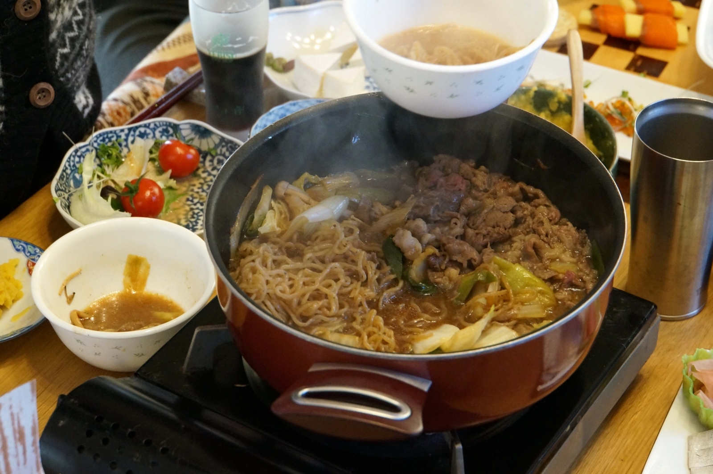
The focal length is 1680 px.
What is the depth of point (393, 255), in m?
1.122
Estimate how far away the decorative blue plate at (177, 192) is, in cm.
133.5
